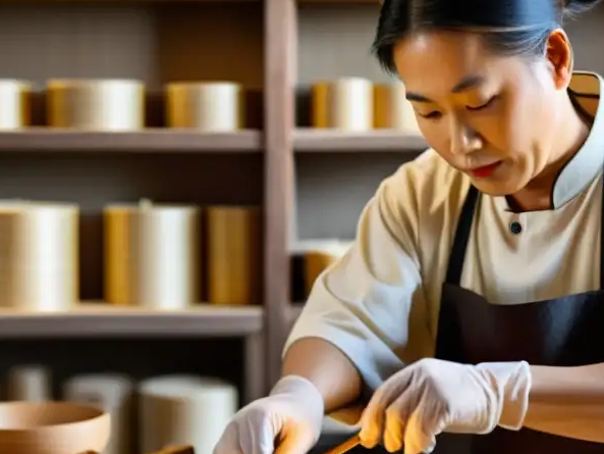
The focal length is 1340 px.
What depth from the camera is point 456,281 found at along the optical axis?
2278mm

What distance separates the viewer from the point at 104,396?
12.1 feet

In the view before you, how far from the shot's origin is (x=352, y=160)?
394 cm

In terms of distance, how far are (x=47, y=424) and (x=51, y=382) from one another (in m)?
1.86

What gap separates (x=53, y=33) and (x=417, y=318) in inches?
78.5

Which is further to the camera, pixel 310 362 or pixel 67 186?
pixel 67 186

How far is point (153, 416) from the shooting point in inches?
143

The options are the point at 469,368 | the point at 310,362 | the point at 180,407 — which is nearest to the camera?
the point at 469,368

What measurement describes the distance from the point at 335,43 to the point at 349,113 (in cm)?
37

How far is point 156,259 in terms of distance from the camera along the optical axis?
12.1 feet

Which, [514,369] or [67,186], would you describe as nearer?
[514,369]

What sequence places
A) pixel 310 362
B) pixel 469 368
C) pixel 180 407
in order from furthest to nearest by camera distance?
pixel 180 407 > pixel 310 362 > pixel 469 368

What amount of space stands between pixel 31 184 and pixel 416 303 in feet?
6.40

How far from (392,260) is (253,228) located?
1432 millimetres

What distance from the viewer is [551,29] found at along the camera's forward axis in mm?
1994

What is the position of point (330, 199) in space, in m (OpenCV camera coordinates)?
(0.08, -0.08, 3.95)

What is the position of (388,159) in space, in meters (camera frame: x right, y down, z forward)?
(0.25, -0.20, 3.91)

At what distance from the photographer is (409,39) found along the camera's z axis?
195 centimetres

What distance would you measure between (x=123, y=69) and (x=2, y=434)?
6.90ft

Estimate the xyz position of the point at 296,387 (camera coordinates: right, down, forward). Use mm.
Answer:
(-8, 252, 2107)

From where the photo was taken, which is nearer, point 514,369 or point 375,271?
point 514,369

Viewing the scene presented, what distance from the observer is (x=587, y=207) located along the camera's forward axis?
2130 mm

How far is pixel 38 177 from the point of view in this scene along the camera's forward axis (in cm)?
401
